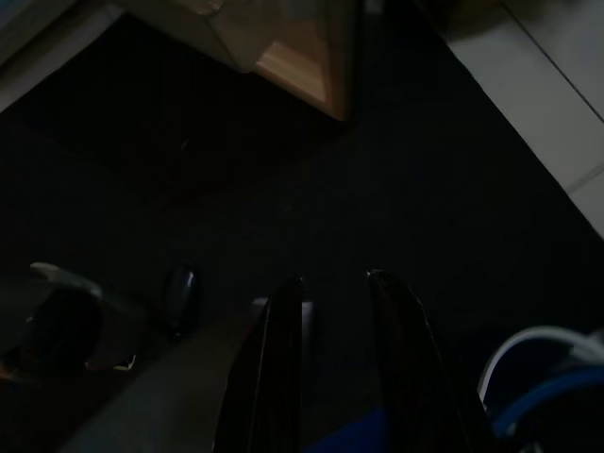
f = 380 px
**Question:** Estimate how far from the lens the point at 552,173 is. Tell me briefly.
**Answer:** Maybe 63.7 cm.

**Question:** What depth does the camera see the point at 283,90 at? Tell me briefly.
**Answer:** Estimated at 65.5 cm.

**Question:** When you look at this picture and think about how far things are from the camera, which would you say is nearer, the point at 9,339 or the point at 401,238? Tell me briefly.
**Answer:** The point at 9,339, I think.

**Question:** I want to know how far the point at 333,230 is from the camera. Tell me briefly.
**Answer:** It's 64.3 cm away.

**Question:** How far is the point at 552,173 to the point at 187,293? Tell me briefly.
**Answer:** Looks like 64.3 cm.

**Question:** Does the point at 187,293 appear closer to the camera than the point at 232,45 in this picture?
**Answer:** Nope

